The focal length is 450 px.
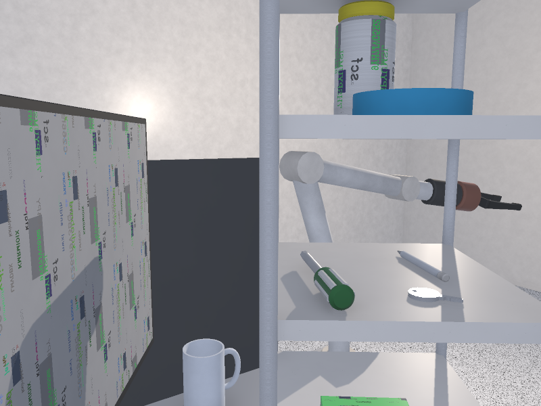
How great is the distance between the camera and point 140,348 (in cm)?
67.2

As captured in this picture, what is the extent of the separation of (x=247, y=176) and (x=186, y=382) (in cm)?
57.2

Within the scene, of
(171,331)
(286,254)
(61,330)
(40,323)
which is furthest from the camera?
(171,331)

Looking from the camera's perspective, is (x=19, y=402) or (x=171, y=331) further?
(x=171, y=331)

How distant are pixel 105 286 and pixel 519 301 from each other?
1.405 feet

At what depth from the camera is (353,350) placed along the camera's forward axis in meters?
0.901

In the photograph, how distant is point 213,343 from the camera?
2.564 feet

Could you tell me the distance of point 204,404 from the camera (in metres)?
0.729

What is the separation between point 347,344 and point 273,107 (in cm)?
67.9

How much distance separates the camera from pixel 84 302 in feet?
1.515

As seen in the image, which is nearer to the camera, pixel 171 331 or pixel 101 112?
pixel 101 112

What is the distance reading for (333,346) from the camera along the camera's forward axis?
34.54 inches

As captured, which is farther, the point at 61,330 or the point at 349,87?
the point at 349,87

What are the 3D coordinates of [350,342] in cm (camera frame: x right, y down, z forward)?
(49.0, 85.4, 273.8)

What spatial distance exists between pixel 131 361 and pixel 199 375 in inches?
5.42

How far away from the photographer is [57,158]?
1.311 ft

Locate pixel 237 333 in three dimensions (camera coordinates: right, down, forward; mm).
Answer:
(-91, 354, 1211)

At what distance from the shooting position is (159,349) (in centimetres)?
109.0

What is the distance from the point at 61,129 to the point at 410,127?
304mm

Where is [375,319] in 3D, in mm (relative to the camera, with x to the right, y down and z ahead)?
(80, 88, 339)

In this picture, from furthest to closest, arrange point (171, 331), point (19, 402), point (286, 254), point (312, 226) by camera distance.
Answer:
1. point (171, 331)
2. point (312, 226)
3. point (286, 254)
4. point (19, 402)

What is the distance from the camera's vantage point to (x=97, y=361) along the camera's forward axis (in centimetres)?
49.6

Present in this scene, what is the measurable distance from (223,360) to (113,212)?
1.110ft
